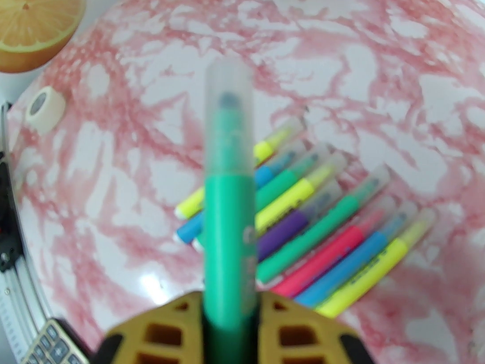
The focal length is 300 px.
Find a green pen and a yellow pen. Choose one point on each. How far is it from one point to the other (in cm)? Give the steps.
Green pen: at (231, 260), depth ≈ 7.3 cm
Yellow pen: at (369, 276), depth ≈ 17.8 cm
Offset across the image ≈ 10.9 cm
Depth offset = 17.8 − 7.3 = 10.5 cm
Distance = √(offset across the image² + depth offset²) = √(10.9² + 10.5²) = 15.1 cm
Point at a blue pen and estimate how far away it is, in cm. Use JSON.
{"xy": [314, 295], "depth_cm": 18.5}
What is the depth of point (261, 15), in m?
0.346
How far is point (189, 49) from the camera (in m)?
0.356
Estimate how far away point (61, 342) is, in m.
0.217
